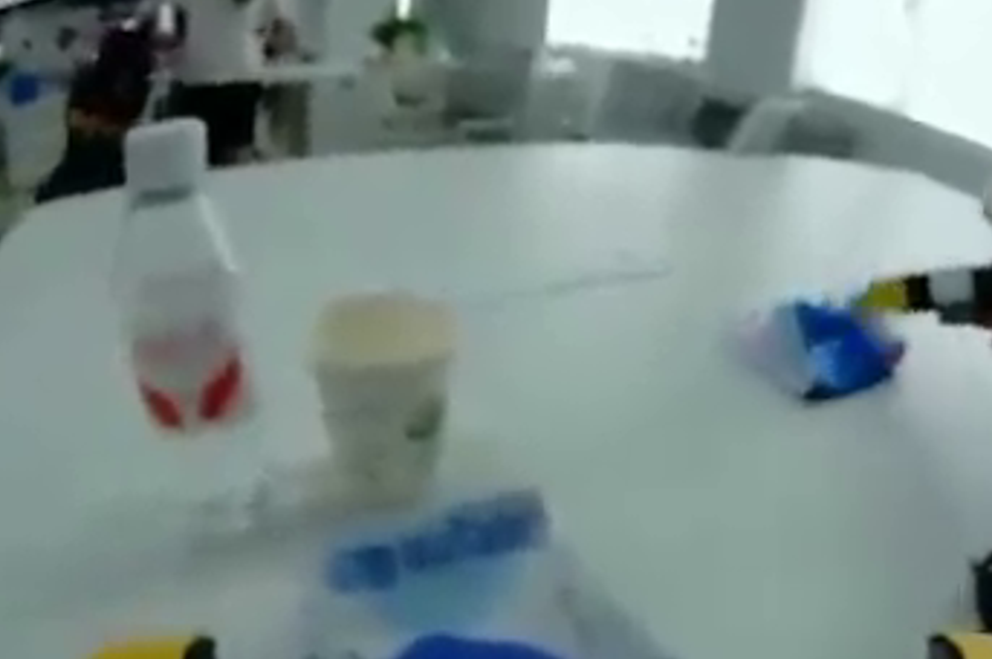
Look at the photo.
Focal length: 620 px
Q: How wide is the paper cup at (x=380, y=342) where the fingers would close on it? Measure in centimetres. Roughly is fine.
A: 5 cm
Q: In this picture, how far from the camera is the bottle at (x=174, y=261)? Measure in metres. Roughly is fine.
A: 0.18 m
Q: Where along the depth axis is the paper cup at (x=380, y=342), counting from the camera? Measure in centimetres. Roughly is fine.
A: 25 cm
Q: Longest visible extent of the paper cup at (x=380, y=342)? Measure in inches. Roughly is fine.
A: 4 in
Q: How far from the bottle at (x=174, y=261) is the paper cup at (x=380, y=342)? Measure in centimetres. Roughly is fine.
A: 10 cm
